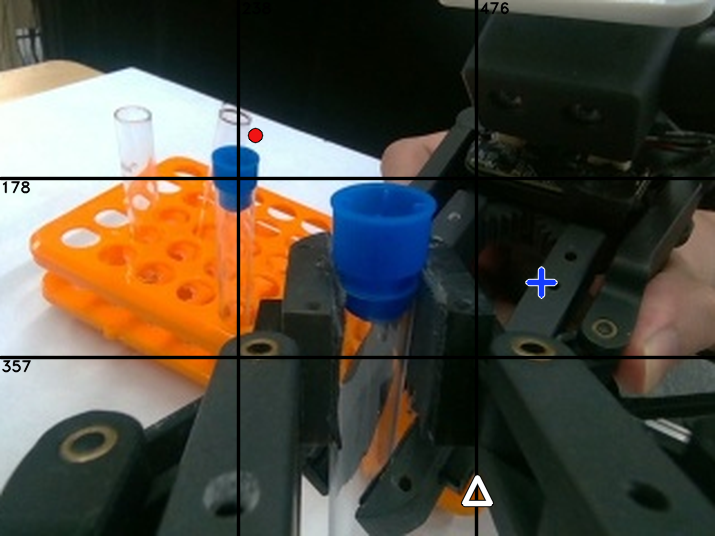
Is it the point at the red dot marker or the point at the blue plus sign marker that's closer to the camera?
The point at the blue plus sign marker.
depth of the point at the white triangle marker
204 millimeters.
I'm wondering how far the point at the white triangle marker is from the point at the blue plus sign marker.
118 millimeters.
